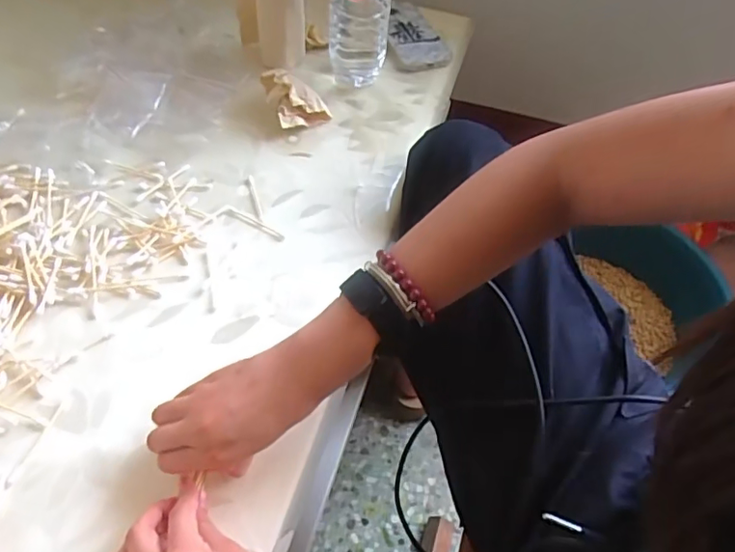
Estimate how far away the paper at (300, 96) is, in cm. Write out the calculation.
Edge pixels: (280, 70), (305, 128)
True span ≈ 7.2 cm
Span in pixels = √((305 - 280)² + (128 - 70)²) = 63 px
Focal length ≈ 540 px
Distance = focal length × true span / span in pixels = 540 × 7.2 / 63 = 61.7 cm
